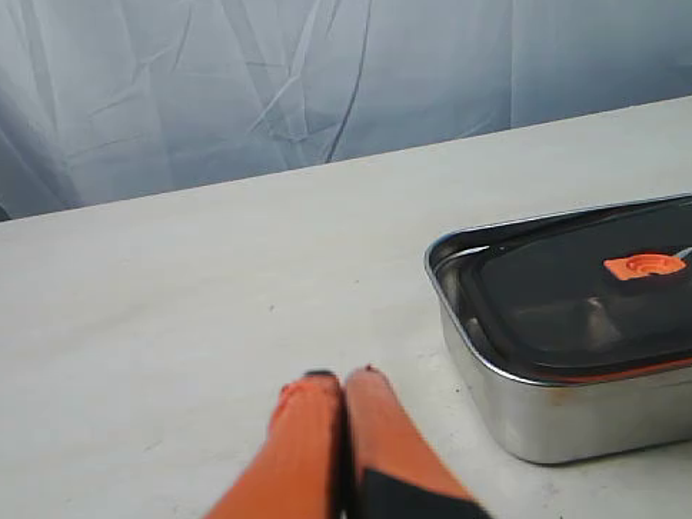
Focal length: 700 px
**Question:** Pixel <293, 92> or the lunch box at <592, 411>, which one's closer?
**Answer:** The lunch box at <592, 411>.

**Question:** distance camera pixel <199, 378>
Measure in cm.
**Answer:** Approximately 41.7 centimeters.

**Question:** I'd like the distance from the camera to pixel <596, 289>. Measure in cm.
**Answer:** Approximately 34.6 centimeters.

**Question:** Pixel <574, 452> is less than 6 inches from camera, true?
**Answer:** No.

